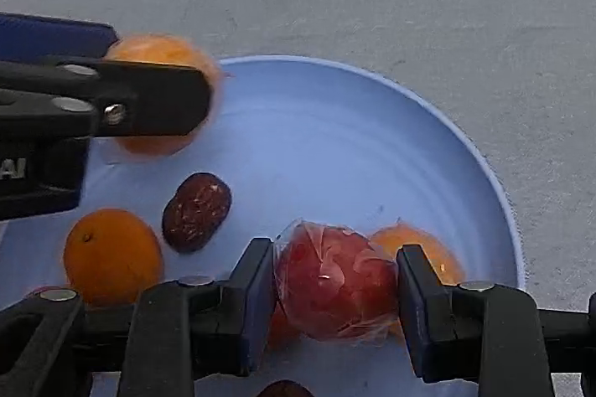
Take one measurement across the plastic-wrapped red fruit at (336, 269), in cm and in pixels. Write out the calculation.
True size ≈ 2.6 cm
Edge pixels: (336, 226), (336, 339)
Size in the image = 339 - 226 = 113 px
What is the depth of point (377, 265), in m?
0.14
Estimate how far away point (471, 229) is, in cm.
22.7
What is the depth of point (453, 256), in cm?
22.7
